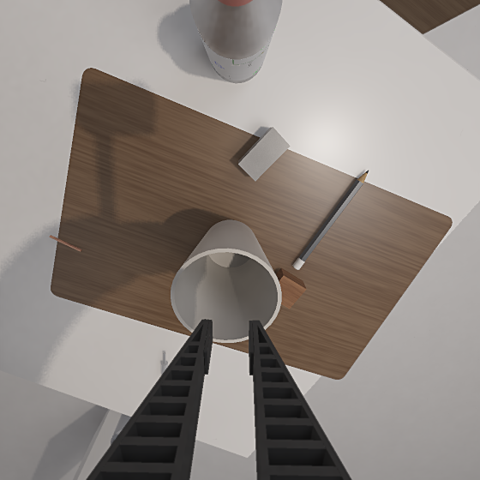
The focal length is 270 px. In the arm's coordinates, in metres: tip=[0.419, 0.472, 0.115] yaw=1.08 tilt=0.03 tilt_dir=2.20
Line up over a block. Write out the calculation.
Block: at (290, 287)
Going straight down, the gripper lands at: (234, 243)
Gap right in the picture ≈ 0.065 m
Gap up in the picture ≈ -0.048 m
Picture right, in the arm's axes = (cos(yaw), sin(yaw)) = (cos(1.08), sin(1.08)) = (0.471, 0.882)
Picture up, in the arm's axes = (-sin(yaw), cos(yaw)) = (-0.882, 0.471)
Move = gap right × picture right + gap up × picture up = 0.065 × (0.471, 0.882) + (-0.048) × (-0.882, 0.471) = (0.073, 0.035) m
New position = tip + move = (0.419, 0.472) + (0.073, 0.035) = (0.492, 0.507) m
Length of the move = √(0.073² + 0.035²) = 0.081 m
Lined up to begin with (within 0.02 m)? 0.081 ≥ 0.02, so no
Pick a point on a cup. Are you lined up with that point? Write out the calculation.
Cup: at (226, 284)
Going straight down, the gripper lands at: (234, 243)
Gap right in the picture ≈ -0.008 m
Gap up in the picture ≈ -0.035 m
Picture right, in the arm's axes = (cos(yaw), sin(yaw)) = (cos(1.08), sin(1.08)) = (0.471, 0.882)
Picture up, in the arm's axes = (-sin(yaw), cos(yaw)) = (-0.882, 0.471)
Move = gap right × picture right + gap up × picture up = -0.008 × (0.471, 0.882) + (-0.035) × (-0.882, 0.471) = (0.027, -0.024) m
New position = tip + move = (0.419, 0.472) + (0.027, -0.024) = (0.446, 0.448) m
Length of the move = √(0.027² + (-0.024)²) = 0.036 m
Lined up (within 0.02 m)? 0.036 ≥ 0.02, so no
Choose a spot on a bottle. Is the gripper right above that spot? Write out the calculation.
Bottle: at (236, 34)
Going straight down, the gripper lands at: (234, 243)
Gap right in the picture ≈ 0.001 m
Gap up in the picture ≈ 0.165 m
Picture right, in the arm's axes = (cos(yaw), sin(yaw)) = (cos(1.08), sin(1.08)) = (0.471, 0.882)
Picture up, in the arm's axes = (-sin(yaw), cos(yaw)) = (-0.882, 0.471)
Move = gap right × picture right + gap up × picture up = 0.001 × (0.471, 0.882) + 0.165 × (-0.882, 0.471) = (-0.145, 0.079) m
New position = tip + move = (0.419, 0.472) + (-0.145, 0.079) = (0.274, 0.551) m
Length of the move = √((-0.145)² + 0.079²) = 0.165 m
Lined up (within 0.02 m)? 0.165 ≥ 0.02, so no
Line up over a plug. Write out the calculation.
Plug: at (164, 363)
Going straight down, the gripper lands at: (234, 243)
Gap right in the picture ≈ -0.094 m
Gap up in the picture ≈ -0.178 m
Picture right, in the arm's axes = (cos(yaw), sin(yaw)) = (cos(1.08), sin(1.08)) = (0.471, 0.882)
Picture up, in the arm's axes = (-sin(yaw), cos(yaw)) = (-0.882, 0.471)
Move = gap right × picture right + gap up × picture up = -0.094 × (0.471, 0.882) + (-0.178) × (-0.882, 0.471) = (0.113, -0.167) m
New position = tip + move = (0.419, 0.472) + (0.113, -0.167) = (0.532, 0.305) m
Length of the move = √(0.113² + (-0.167)²) = 0.202 m
Lined up to begin with (within 0.02 m)? 0.202 ≥ 0.02, so no
